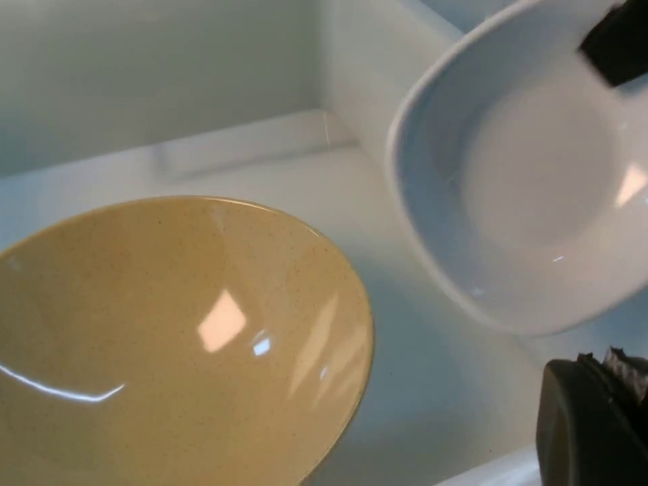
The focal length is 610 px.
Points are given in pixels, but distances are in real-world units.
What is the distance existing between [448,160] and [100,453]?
237mm

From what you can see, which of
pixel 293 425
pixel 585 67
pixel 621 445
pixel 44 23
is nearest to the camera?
pixel 621 445

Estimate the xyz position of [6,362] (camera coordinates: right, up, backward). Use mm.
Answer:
(-166, -63, -332)

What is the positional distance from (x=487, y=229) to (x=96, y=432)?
9.26 inches

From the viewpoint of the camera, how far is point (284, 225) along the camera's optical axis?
0.36 metres

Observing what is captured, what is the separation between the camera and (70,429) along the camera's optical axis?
33.7cm

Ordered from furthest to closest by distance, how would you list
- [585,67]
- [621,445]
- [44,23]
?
[44,23] → [585,67] → [621,445]

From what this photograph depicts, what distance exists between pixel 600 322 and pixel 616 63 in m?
0.14

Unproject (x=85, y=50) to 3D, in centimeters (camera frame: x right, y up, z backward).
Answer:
(-19.6, 15.8, -52.1)

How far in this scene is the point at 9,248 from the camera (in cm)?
34.3

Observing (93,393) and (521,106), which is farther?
(93,393)

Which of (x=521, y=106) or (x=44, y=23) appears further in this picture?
(x=44, y=23)

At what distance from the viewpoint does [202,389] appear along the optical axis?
36.2cm

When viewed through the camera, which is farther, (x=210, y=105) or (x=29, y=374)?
(x=210, y=105)

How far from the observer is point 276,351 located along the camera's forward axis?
359mm

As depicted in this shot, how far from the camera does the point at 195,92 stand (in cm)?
57.4

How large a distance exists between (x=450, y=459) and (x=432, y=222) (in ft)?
0.49

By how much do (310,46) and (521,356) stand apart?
353 millimetres

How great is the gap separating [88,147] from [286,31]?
0.689 feet

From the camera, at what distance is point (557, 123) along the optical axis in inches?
10.59

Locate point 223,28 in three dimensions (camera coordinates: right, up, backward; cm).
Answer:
(-8.7, 18.8, -54.4)

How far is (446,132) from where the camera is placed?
0.27 metres

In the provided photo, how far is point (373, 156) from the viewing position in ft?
1.82
